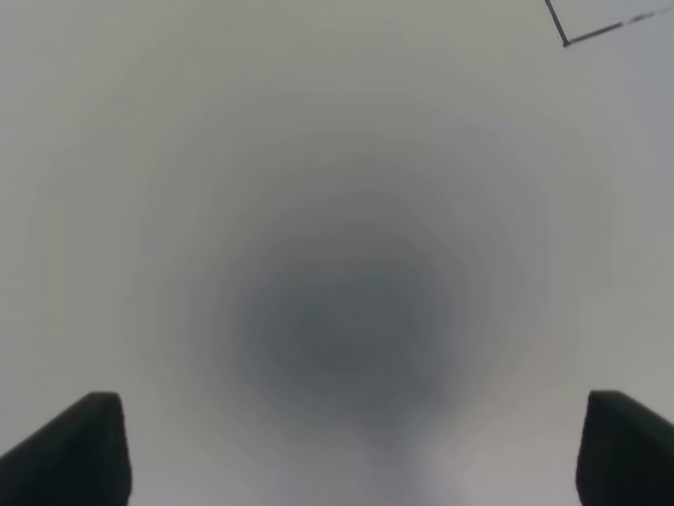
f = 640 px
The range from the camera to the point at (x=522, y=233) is thirty-seven centimetres.
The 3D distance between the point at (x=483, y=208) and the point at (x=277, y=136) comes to thirteen centimetres.
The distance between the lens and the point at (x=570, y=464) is thirty-five centimetres.
